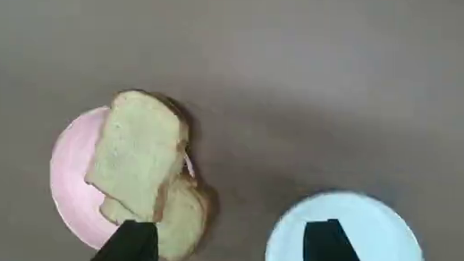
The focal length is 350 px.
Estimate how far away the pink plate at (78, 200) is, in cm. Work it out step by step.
True span ≈ 16.8 cm
Edges: (76, 118), (86, 243)
Apparent span = √((86 - 76)² + (243 - 118)²) = 125 px
Distance = focal length × true span / apparent span = 350 × 16.8 / 125 = 47.0 cm
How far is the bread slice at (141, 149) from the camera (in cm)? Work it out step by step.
True span ≈ 14.0 cm
Edges: (120, 203), (161, 100)
Apparent span = √((161 - 120)² + (203 - 100)²) = 111 px
Distance = focal length × true span / apparent span = 350 × 14.0 / 111 = 44.1 cm
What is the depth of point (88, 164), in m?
0.47
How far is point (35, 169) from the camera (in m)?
0.49
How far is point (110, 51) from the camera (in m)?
0.46
